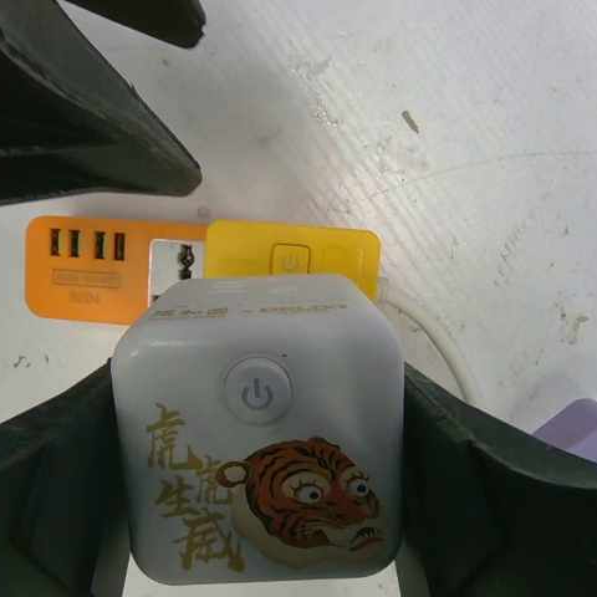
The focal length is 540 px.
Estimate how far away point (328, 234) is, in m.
0.18
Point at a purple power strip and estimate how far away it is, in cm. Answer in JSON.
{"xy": [586, 429], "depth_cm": 23.9}
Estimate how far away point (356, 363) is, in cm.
10.0
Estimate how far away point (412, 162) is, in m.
0.26
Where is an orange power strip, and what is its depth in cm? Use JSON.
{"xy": [103, 264], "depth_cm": 25.1}
